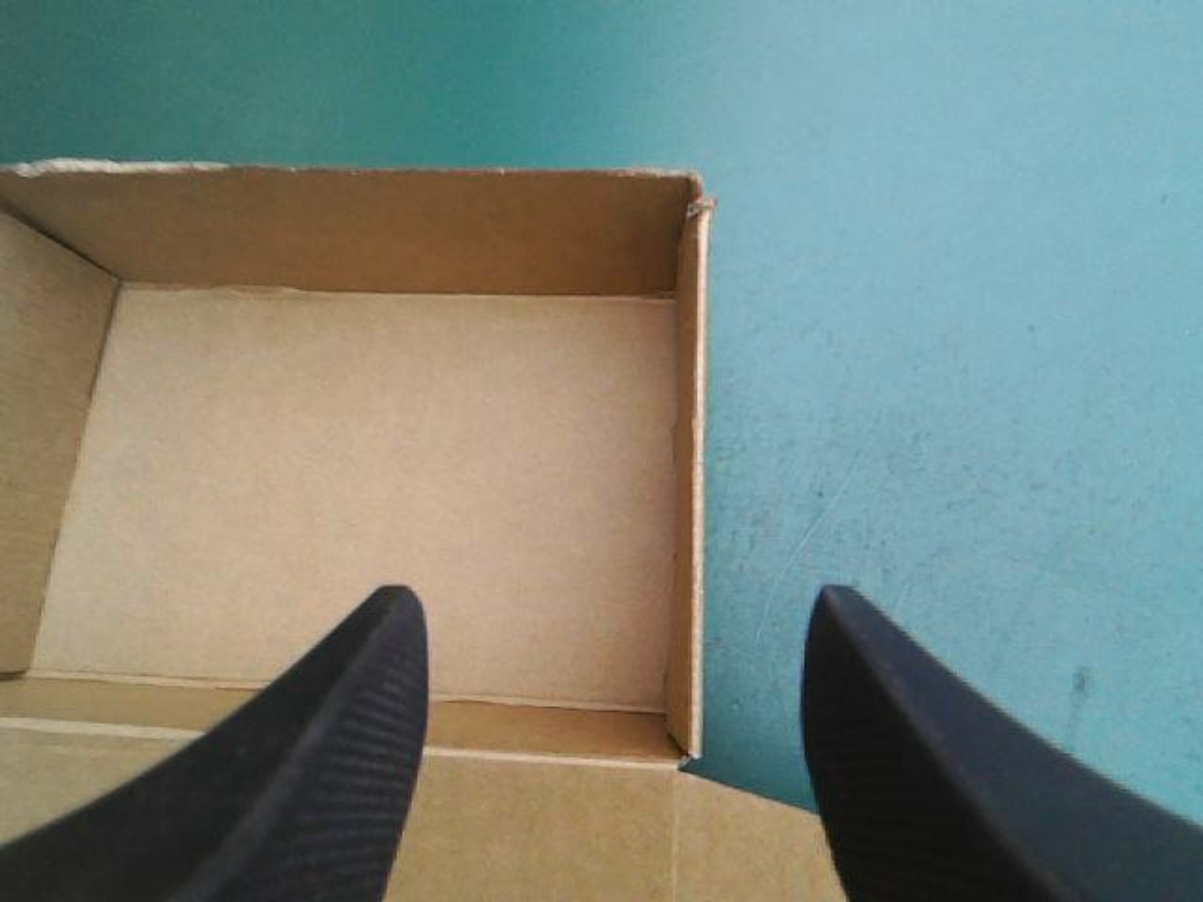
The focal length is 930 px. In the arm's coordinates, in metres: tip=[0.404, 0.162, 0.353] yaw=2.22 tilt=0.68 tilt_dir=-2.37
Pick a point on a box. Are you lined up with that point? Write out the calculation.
Box: at (294, 389)
Spot straight below the gripper: (657, 694)
Offset right in the image ~ -0.162 m
Offset up in the image ~ 0.127 m
Image right, in the arm's axes = (cos(yaw), sin(yaw)) = (cos(2.22), sin(2.22)) = (-0.605, 0.797)
Image up, in the arm's axes = (-sin(yaw), cos(yaw)) = (-0.797, -0.605)
Move = offset right * image right + offset up * image up = -0.162 * (-0.605, 0.797) + 0.127 * (-0.797, -0.605) = (-0.003, -0.206) m
Target = tip + move = (0.404, 0.162) + (-0.003, -0.206) = (0.401, -0.044) m
Length of the move = sqrt((-0.003)**2 + (-0.206)**2) = 0.206 m
Lined up (within 0.02 m)? 0.206 >= 0.02, so no
